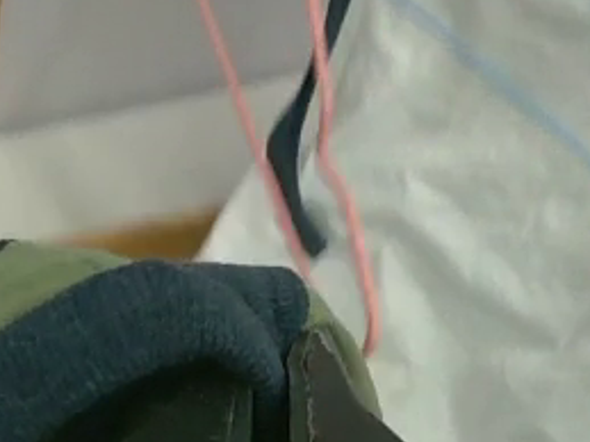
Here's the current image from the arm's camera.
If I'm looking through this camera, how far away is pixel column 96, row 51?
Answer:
82.9 centimeters
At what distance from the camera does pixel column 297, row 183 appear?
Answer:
61.6 centimeters
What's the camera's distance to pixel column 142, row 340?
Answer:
10.5 centimeters
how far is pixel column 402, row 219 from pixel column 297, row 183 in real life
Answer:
7.6 centimeters
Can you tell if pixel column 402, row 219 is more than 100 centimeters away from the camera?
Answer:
no
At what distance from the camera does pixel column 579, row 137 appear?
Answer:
56.1 centimeters
